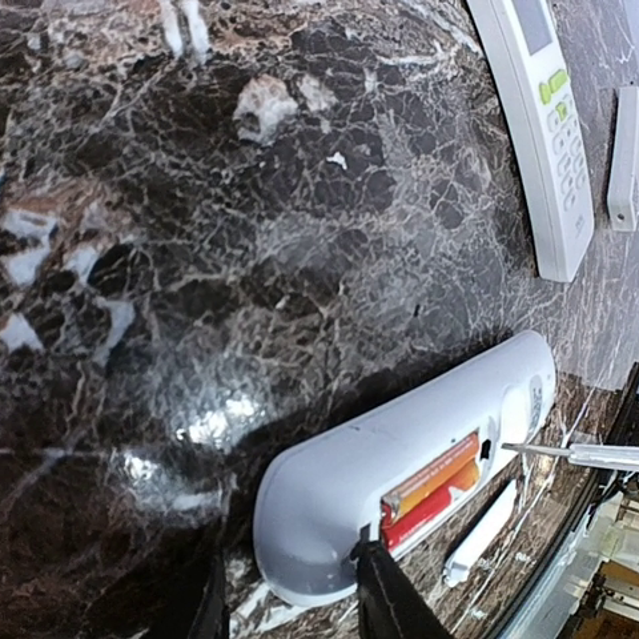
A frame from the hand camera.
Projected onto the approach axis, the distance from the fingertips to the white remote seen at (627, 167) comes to 217 millimetres.
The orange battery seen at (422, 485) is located 37 millimetres from the end effector's fingertips.
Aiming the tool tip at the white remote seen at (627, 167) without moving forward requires 248 millimetres right and 86 millimetres up.
